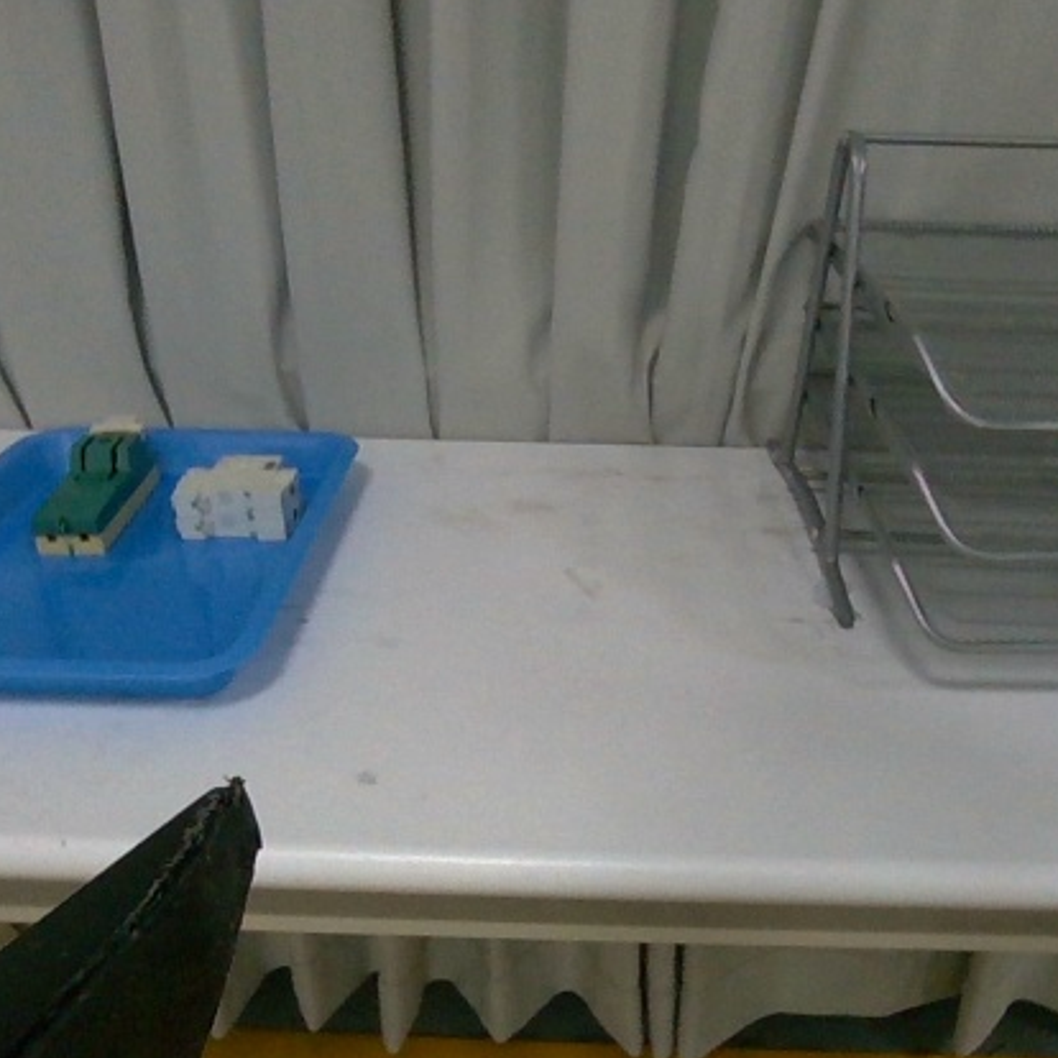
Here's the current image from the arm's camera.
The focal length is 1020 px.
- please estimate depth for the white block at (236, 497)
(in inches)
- Approx. 26.7 inches.
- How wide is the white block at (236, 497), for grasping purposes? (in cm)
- Approx. 8.4 centimeters.
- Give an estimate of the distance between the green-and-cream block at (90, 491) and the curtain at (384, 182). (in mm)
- Approx. 296 millimeters.
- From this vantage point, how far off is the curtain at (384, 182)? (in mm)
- Approx. 719 millimeters.
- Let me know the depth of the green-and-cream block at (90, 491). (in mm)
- Approx. 691 millimeters.
